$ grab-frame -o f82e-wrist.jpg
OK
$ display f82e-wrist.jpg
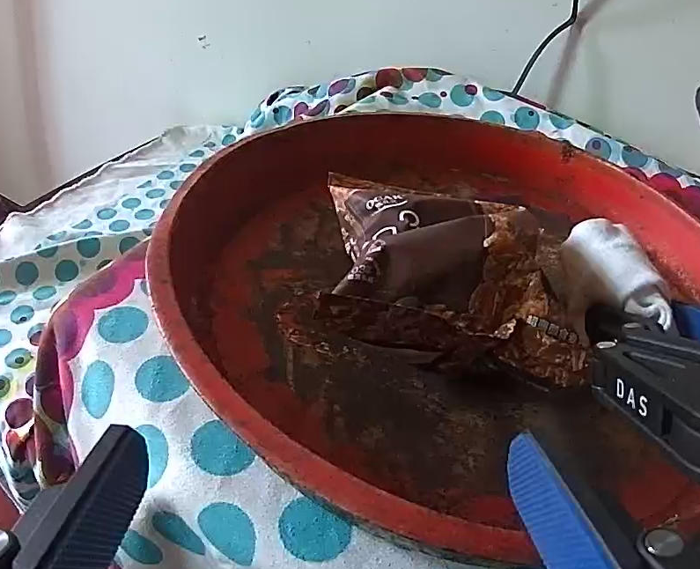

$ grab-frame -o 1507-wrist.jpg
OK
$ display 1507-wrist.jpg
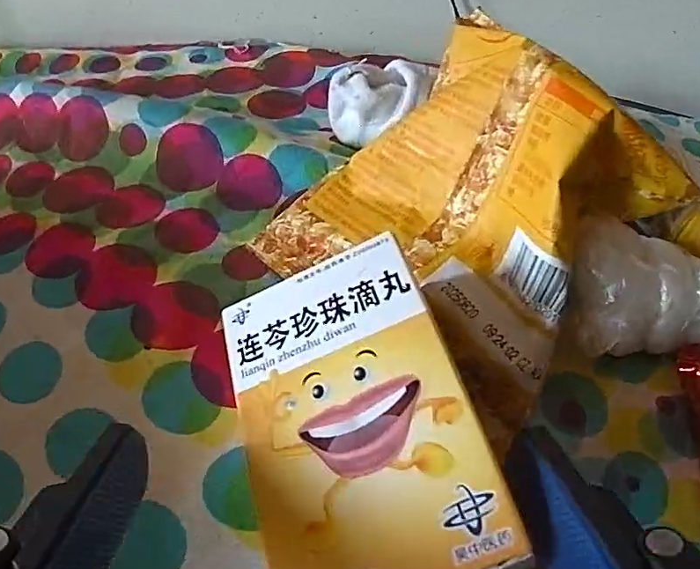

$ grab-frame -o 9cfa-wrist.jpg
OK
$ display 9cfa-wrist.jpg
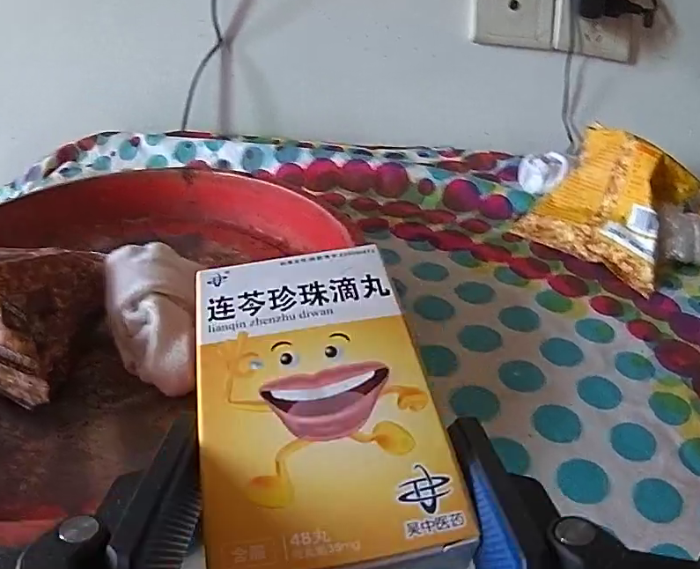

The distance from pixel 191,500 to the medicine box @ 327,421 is 1.2 inches.
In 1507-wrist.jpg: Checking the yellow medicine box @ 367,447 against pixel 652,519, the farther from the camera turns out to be pixel 652,519.
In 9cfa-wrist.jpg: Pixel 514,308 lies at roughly 12.4 inches from the camera.
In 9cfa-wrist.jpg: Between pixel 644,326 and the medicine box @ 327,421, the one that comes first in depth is the medicine box @ 327,421.
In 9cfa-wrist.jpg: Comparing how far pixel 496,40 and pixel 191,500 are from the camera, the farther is pixel 496,40.
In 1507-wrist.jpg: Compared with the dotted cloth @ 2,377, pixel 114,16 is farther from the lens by 6.3 inches.
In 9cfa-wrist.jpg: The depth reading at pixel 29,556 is 2.4 inches.
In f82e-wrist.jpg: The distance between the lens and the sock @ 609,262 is 8.9 inches.
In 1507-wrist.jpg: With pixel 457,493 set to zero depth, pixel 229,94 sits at 7.1 inches.
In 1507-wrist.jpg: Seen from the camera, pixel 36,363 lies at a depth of 6.1 inches.
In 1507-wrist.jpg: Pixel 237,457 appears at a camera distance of 5.6 inches.
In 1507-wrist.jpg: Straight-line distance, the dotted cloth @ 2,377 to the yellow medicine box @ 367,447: 4.9 inches.
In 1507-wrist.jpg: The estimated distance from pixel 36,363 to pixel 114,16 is 10.4 inches.
